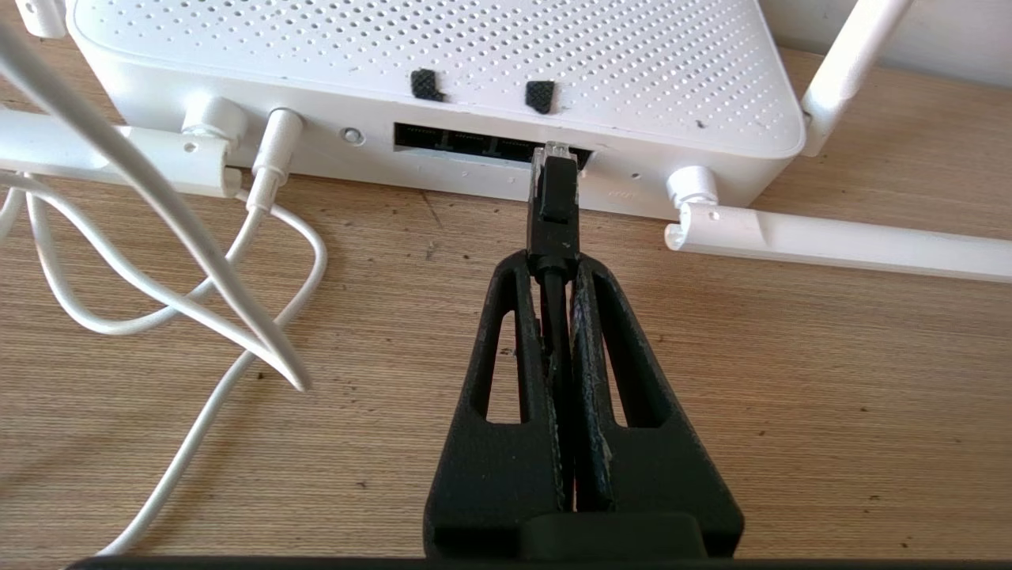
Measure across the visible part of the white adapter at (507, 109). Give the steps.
Physical span ≈ 19.1 cm
Opposite edges: (118, 109), (799, 109)
Span in the image = 799 - 118 = 681 px
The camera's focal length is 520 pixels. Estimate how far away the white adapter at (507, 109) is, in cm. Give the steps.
Distance = focal length × physical span / span in the image = 520 × 19.1 / 681 = 14.6 cm
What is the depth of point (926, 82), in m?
0.247
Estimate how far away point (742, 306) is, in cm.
15.9
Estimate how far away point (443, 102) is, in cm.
13.1
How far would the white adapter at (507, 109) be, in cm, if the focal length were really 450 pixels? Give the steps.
Distance = focal length × physical span / span in the image = 450 × 19.1 / 681 = 12.6 cm
